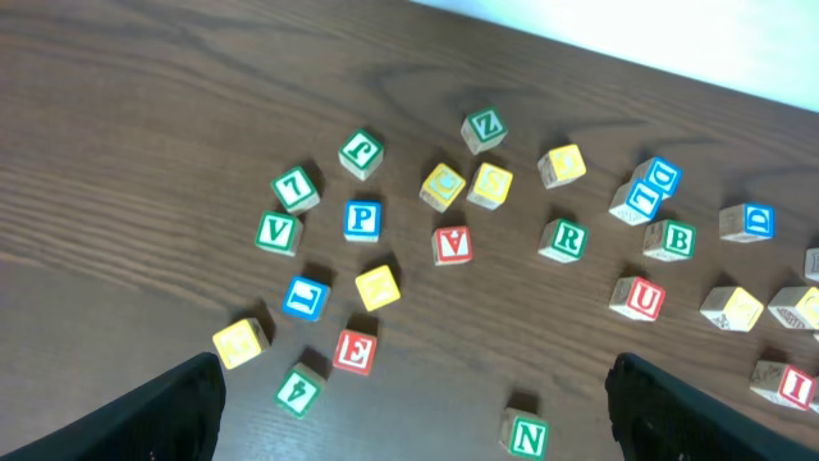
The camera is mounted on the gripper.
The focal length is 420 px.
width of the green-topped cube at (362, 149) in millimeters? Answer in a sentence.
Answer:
To grasp the green-topped cube at (362, 149), the gripper must open about 34 mm.
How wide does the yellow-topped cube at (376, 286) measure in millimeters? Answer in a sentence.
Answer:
Width-wise, the yellow-topped cube at (376, 286) comes in at 30 mm.
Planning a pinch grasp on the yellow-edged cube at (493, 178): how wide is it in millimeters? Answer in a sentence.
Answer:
For the yellow-edged cube at (493, 178), the width is 32 mm.
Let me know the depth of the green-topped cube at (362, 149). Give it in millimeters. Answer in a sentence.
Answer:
The depth of the green-topped cube at (362, 149) is 371 mm.
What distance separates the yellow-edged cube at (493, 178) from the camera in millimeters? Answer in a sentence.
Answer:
The estimated depth of the yellow-edged cube at (493, 178) from the camera is 376 mm.
